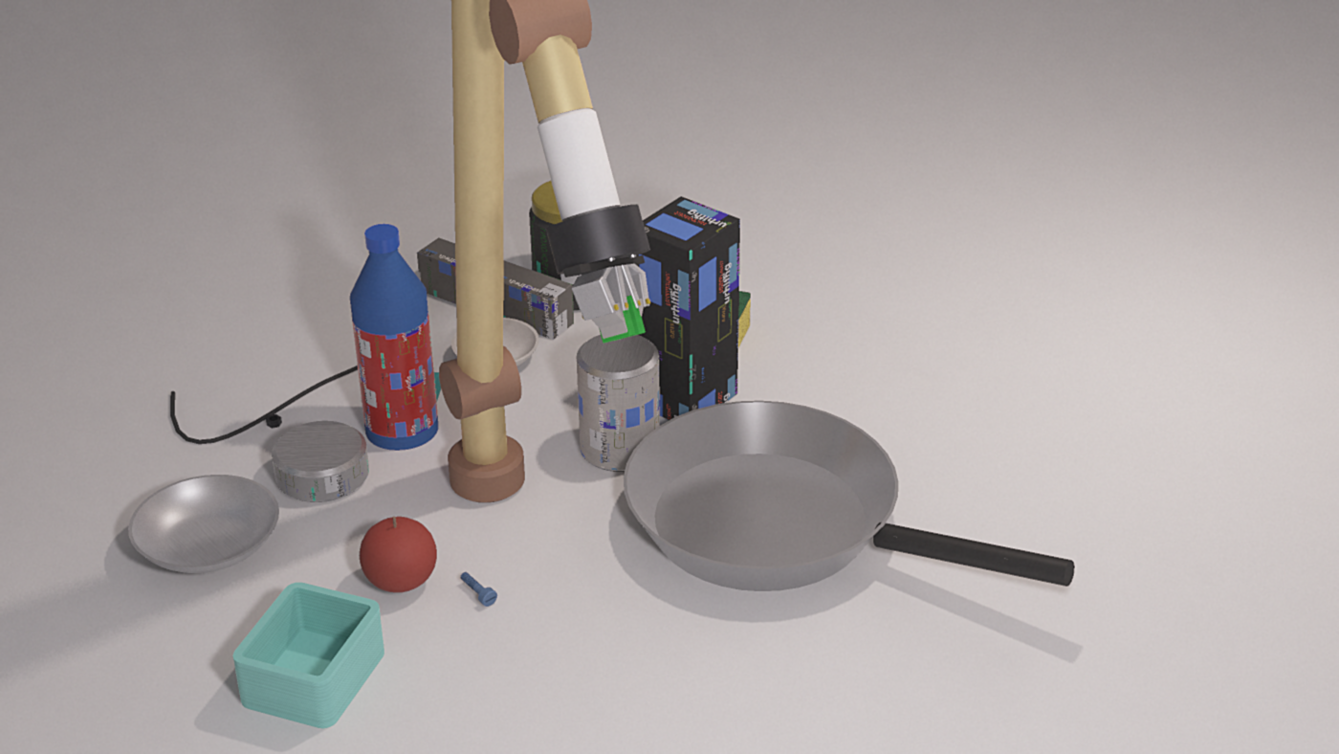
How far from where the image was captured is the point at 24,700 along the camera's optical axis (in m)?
1.562

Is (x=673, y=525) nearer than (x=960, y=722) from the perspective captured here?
No

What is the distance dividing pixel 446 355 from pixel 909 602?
566 millimetres

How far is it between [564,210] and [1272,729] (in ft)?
2.237

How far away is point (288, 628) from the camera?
1.602 metres

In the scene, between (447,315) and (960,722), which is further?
(447,315)

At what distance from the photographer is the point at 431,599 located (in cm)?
165.9

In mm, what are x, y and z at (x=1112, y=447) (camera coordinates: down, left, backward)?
(65, -412, -1829)

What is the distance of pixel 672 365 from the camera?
5.997ft

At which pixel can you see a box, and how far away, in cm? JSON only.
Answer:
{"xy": [692, 304], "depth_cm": 178.0}

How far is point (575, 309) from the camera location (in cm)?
202.5

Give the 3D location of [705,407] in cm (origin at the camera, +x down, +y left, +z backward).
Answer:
(2.8, -3.3, -180.9)

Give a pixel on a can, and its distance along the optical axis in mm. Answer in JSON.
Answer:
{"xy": [320, 461], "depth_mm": 1761}

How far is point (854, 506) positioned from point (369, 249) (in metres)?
0.486

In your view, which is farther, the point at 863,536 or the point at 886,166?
the point at 886,166

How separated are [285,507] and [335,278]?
0.389m

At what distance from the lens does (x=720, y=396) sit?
73.95 inches

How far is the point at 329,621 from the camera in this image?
1607 mm

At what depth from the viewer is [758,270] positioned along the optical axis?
209.2 centimetres
